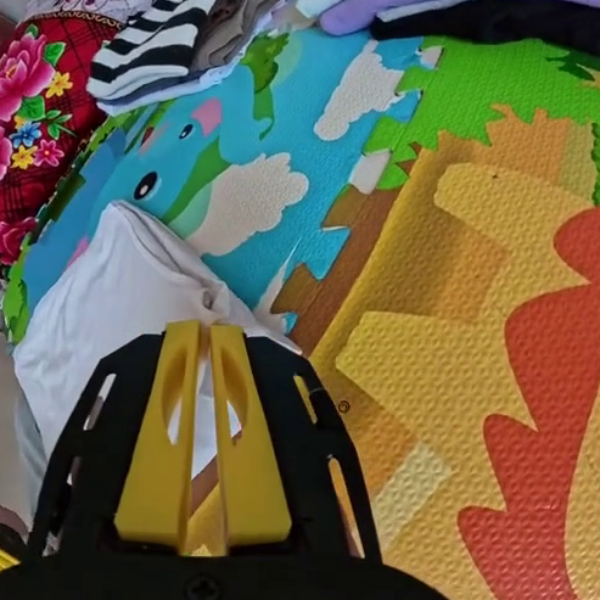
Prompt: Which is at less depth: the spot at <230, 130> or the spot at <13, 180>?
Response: spot at <230, 130>

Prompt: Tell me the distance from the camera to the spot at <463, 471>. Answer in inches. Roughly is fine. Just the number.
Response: 8

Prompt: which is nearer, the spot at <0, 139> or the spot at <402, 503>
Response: spot at <402, 503>

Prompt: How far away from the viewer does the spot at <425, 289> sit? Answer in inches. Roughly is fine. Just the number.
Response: 10

